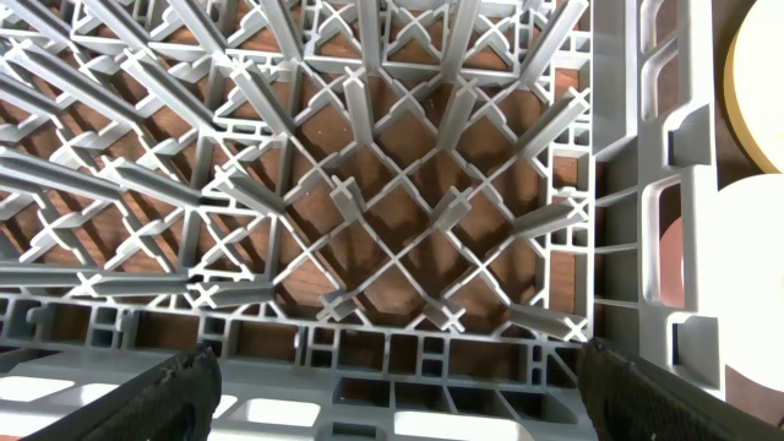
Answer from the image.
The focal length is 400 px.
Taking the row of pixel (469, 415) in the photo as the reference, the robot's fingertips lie above it.
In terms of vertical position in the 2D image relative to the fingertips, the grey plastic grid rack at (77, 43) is further up.
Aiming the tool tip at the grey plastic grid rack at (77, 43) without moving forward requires 222 mm to the left and 63 mm up.
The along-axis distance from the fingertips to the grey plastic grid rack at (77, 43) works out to 231 mm.
